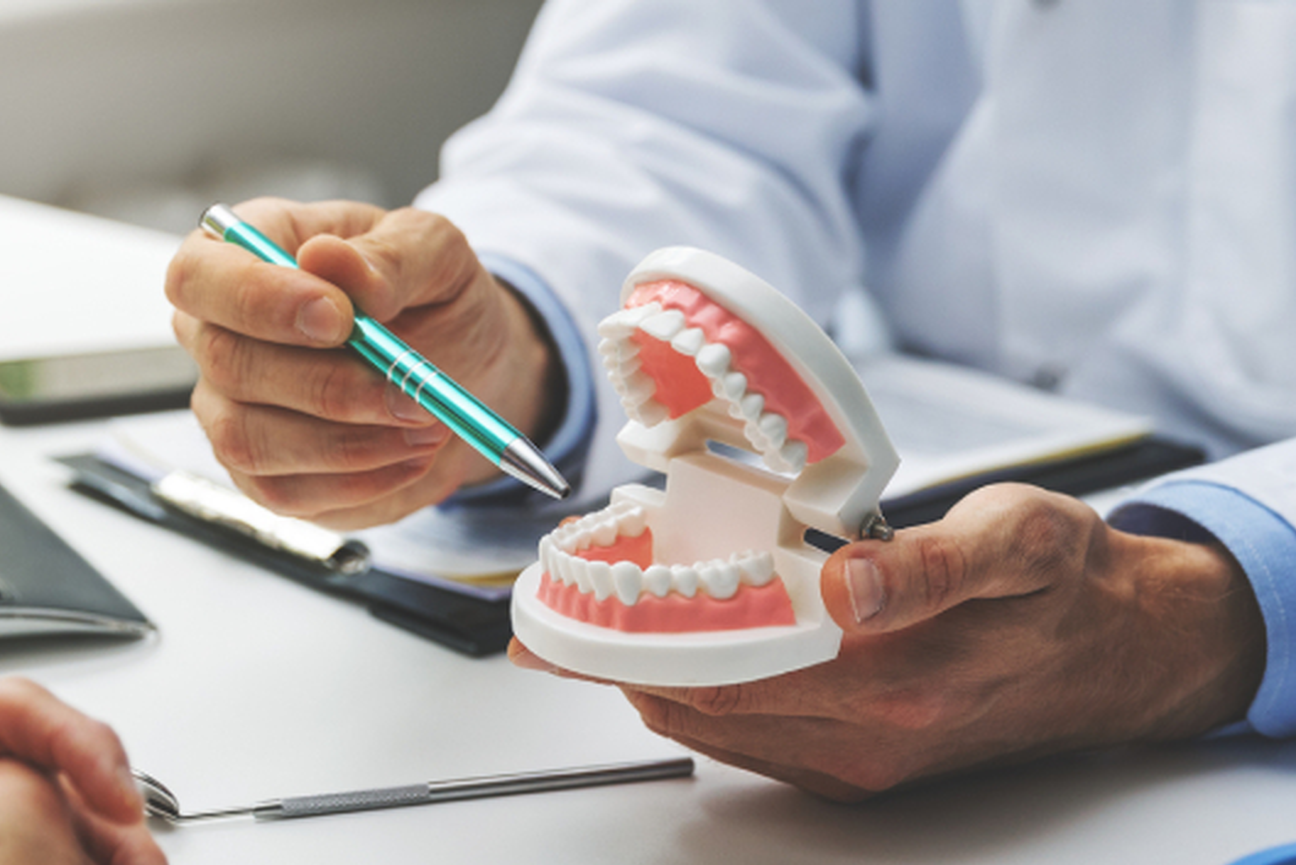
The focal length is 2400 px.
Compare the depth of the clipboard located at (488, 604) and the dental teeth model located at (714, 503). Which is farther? The clipboard.
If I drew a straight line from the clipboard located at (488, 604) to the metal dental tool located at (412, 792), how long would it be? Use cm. 12.6 centimetres.
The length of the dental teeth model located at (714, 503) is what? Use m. 0.096 metres.
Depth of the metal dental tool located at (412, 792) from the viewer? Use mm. 615 millimetres.
